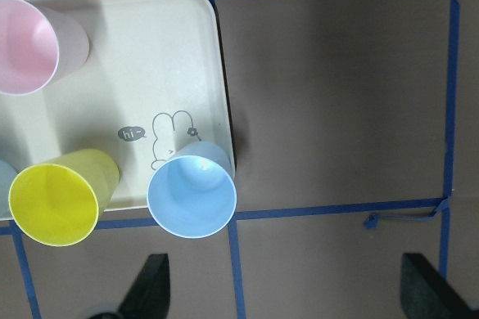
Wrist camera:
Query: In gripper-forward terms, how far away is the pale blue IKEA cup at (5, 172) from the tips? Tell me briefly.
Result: Around 8.6 in to go.
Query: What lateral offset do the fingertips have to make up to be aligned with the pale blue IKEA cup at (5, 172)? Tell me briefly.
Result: 10.6 in left or so.
